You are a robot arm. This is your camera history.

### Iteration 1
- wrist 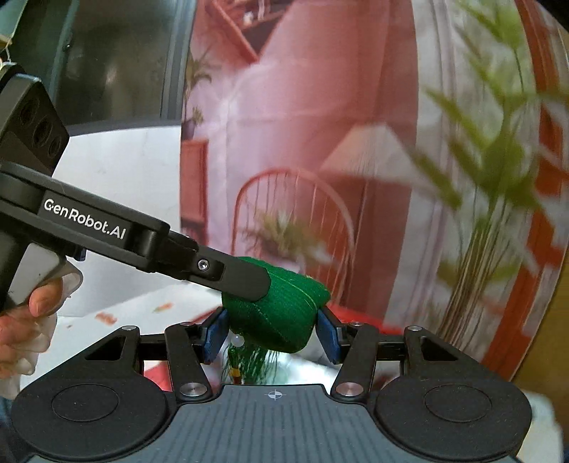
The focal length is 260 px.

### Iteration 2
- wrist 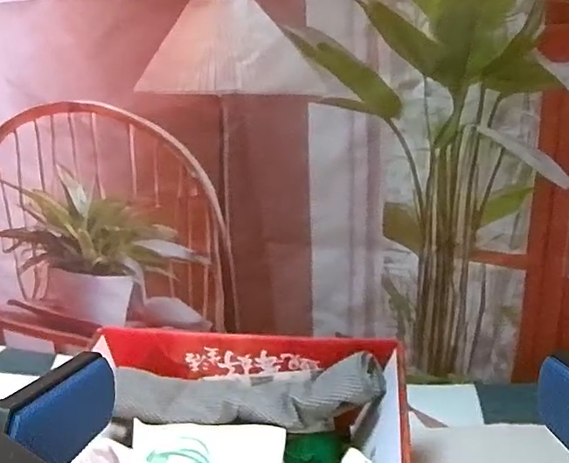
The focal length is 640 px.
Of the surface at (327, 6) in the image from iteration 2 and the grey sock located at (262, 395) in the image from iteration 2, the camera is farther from the surface at (327, 6) in the image from iteration 2.
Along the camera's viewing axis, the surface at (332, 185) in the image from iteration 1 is 0.619 meters out.
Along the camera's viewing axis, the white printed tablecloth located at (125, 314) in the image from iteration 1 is 0.544 meters out.
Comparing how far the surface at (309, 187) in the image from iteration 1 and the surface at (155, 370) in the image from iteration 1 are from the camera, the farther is the surface at (309, 187) in the image from iteration 1.
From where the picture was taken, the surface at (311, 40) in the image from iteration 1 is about 0.535 meters away.
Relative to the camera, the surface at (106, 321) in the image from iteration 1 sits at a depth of 0.504 meters.
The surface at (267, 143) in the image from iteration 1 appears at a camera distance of 0.710 meters.
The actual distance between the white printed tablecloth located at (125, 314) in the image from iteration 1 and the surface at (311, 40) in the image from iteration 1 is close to 0.832 meters.
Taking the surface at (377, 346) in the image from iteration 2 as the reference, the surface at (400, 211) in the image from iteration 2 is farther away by 0.197 meters.
